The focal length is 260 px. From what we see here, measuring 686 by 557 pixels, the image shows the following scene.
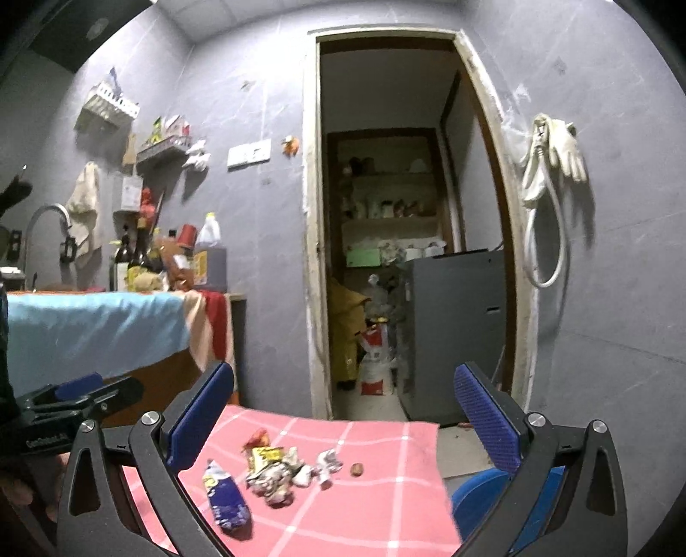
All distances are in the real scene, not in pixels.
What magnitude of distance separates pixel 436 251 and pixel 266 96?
1586 millimetres

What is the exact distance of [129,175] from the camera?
2.344 ft

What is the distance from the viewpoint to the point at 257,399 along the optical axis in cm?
82.4

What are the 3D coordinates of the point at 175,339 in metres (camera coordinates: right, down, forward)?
(-0.349, 0.116, 0.470)

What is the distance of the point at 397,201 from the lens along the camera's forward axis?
2.040 m

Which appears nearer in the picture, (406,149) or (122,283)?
(122,283)

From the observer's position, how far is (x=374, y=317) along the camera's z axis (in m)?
1.800

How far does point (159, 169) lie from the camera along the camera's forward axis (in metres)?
0.884

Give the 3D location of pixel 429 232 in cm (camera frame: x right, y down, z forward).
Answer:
(71.3, -42.4, 200.5)

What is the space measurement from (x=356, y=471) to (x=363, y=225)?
75.84 inches

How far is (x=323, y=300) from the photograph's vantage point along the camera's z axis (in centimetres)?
83.4

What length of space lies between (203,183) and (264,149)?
0.270 metres

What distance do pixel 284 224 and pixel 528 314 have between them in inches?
34.11

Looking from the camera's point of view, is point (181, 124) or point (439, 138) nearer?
point (181, 124)

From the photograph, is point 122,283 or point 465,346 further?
point 465,346

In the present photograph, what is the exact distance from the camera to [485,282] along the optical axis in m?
1.092

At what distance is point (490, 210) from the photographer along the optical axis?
126.2 cm

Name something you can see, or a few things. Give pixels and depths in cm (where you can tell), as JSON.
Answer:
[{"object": "blue basin", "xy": [476, 501]}, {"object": "pink checked worktop", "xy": [386, 510]}, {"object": "blue packet", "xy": [225, 499]}, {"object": "brown nut", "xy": [357, 469], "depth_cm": 29.2}]
